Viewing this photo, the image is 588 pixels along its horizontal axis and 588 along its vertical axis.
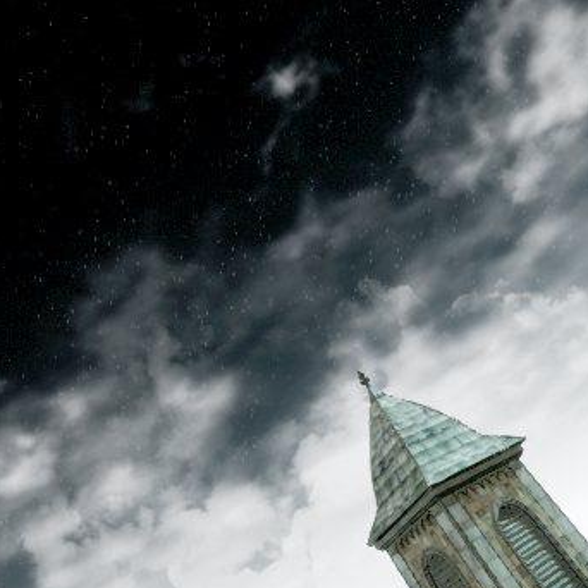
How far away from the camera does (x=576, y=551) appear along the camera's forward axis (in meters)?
22.5

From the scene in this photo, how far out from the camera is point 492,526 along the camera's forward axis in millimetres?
22063

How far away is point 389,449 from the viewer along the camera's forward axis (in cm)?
2535

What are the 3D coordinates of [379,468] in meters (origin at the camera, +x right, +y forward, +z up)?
(3.91, 26.03, -8.38)

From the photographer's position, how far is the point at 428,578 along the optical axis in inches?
922

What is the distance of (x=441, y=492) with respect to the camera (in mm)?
22024

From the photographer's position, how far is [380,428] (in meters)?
26.3

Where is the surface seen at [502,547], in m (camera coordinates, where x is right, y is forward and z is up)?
(7.64, 21.60, -9.61)

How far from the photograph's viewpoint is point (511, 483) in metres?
23.8

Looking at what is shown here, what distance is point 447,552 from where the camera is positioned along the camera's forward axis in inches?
880

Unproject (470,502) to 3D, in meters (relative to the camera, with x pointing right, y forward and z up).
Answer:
(6.79, 22.49, -8.41)

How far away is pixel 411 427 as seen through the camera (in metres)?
25.3
